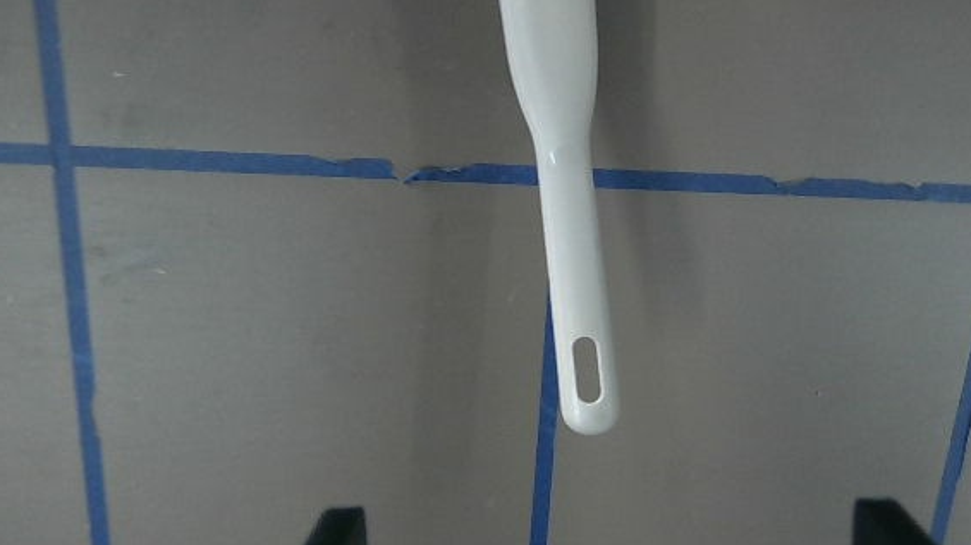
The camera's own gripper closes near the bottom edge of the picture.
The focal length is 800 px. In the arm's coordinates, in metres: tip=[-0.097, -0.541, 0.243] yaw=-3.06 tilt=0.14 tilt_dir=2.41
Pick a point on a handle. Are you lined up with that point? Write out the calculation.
Handle: at (571, 232)
Going straight down, the gripper lands at: (527, 250)
Offset right in the picture ≈ 0.014 m
Offset up in the picture ≈ 0.023 m
Picture right, in the arm's axes = (cos(yaw), sin(yaw)) = (cos(-3.06), sin(-3.06)) = (-0.997, -0.082)
Picture up, in the arm's axes = (-sin(yaw), cos(yaw)) = (0.082, -0.997)
Move = offset right × picture right + offset up × picture up = 0.014 × (-0.997, -0.082) + 0.023 × (0.082, -0.997) = (-0.012, -0.024) m
Goal = tip + move = (-0.097, -0.541) + (-0.012, -0.024) = (-0.109, -0.565) m
Distance to move = √((-0.012)² + (-0.024)²) = 0.027 m
Lined up (within 0.02 m)? 0.027 ≥ 0.02, so no
